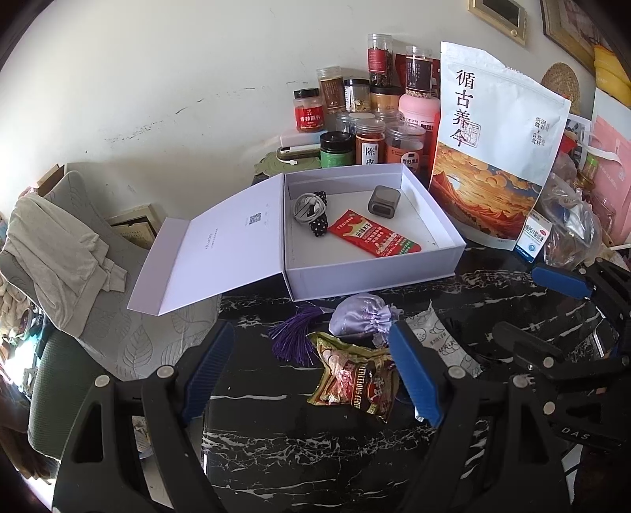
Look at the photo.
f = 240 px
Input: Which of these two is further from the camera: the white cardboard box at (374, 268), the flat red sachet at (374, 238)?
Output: The flat red sachet is further away.
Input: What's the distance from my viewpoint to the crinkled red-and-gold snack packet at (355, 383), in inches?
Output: I'd say 7.1 inches.
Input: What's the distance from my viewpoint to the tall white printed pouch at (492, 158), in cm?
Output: Roughly 24.8 centimeters from the viewpoint.
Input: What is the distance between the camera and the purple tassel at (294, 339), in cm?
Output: Around 25.7 centimeters.
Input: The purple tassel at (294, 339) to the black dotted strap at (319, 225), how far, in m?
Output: It's about 0.176 meters.
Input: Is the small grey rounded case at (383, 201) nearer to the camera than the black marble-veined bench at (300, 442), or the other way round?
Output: The closer one is the black marble-veined bench.
